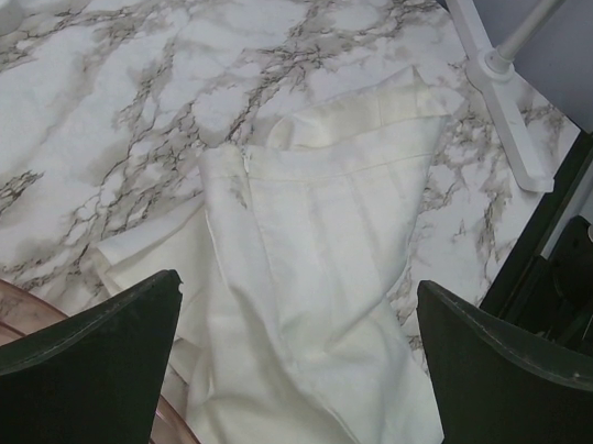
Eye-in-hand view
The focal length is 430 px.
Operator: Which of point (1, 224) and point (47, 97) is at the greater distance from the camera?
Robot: point (47, 97)
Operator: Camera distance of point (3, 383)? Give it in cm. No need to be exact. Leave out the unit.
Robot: 7
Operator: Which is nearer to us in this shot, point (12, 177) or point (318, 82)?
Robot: point (12, 177)
